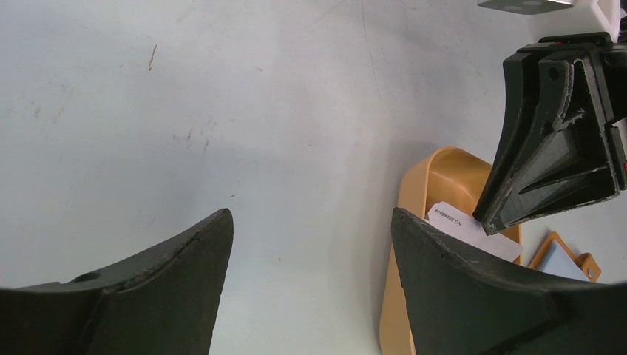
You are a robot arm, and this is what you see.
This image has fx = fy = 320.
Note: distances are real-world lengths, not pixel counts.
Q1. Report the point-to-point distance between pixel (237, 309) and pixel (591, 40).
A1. 0.268 m.

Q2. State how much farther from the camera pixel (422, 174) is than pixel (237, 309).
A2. 0.049 m.

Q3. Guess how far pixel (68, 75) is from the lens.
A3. 0.214 m.

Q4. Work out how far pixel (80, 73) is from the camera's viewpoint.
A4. 0.218 m.

